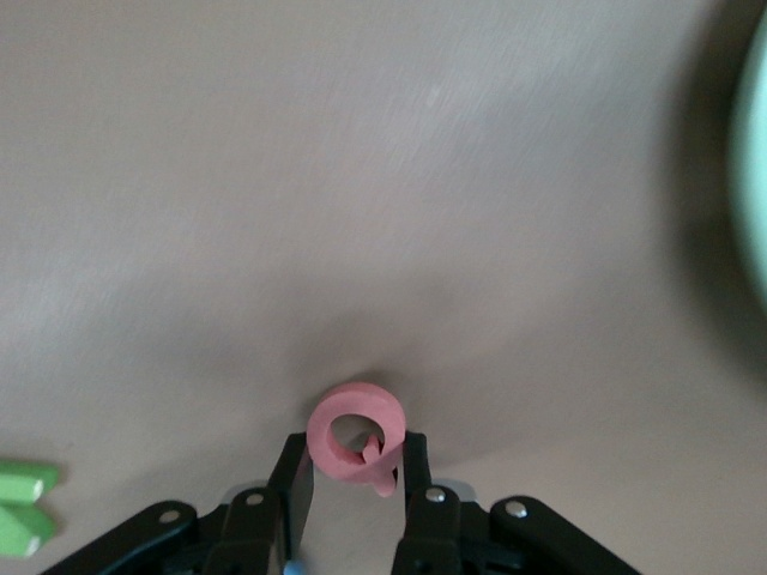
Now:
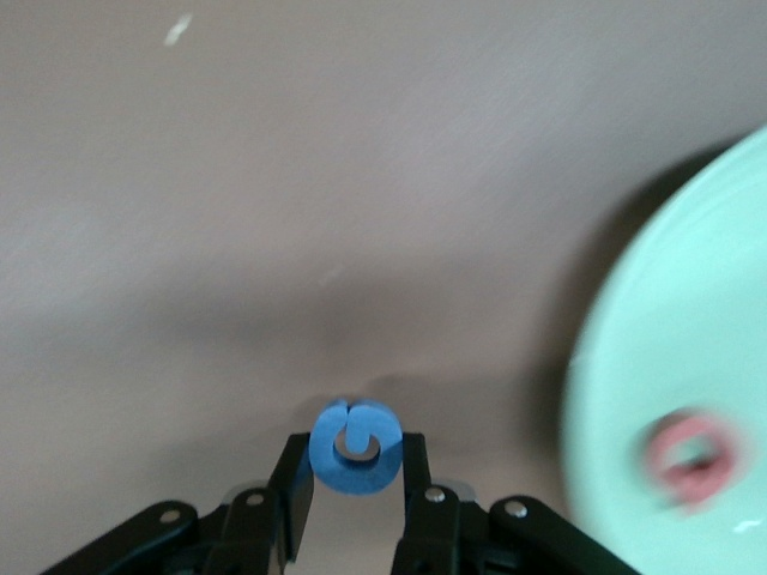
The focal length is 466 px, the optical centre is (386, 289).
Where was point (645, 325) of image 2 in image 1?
out of view
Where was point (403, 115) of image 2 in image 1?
out of view
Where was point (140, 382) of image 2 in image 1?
[247, 252]
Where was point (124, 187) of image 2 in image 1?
[197, 22]
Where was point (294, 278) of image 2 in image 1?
[405, 98]
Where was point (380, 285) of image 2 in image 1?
[502, 90]
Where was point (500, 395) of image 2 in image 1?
[649, 196]
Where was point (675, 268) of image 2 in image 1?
out of view
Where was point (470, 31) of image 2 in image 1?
out of view
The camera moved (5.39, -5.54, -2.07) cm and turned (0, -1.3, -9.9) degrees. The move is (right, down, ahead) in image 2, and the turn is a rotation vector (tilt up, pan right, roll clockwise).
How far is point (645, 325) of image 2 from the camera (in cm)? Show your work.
In image 1: out of view, so can't triangulate
Depth by eye ≈ 16.6 cm
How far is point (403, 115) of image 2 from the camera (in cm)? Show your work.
In image 1: out of view, so can't triangulate
Depth by eye ≈ 16.1 cm
